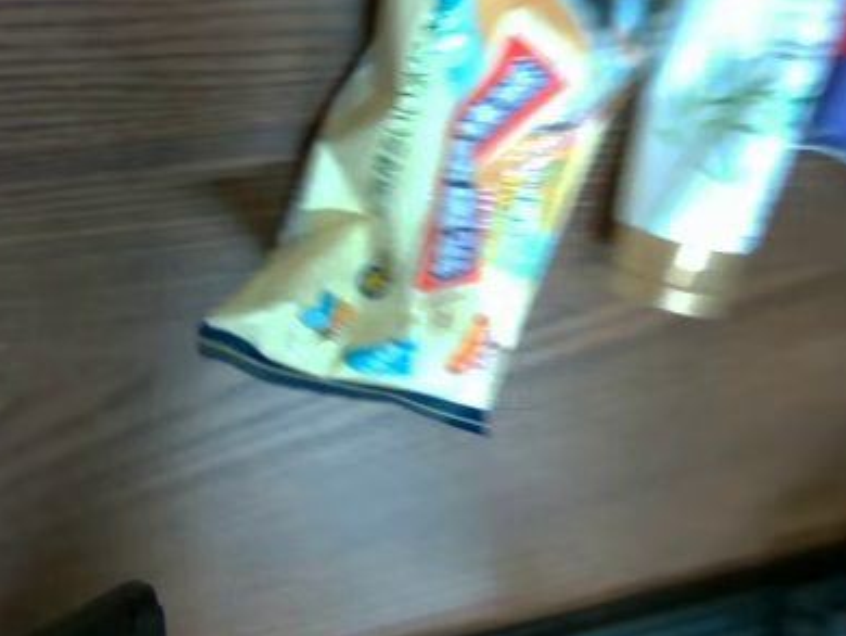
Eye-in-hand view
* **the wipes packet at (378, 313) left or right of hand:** left
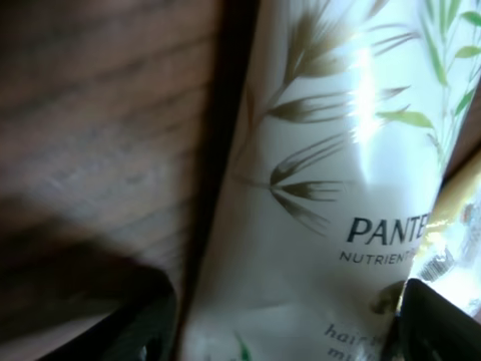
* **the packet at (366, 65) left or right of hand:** right
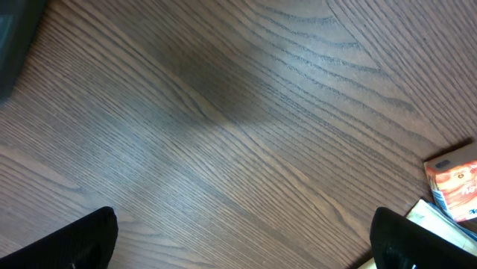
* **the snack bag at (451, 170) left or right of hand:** right
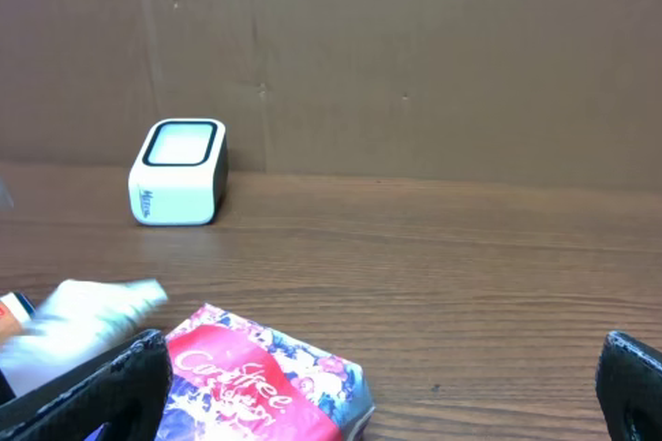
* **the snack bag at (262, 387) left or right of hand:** left
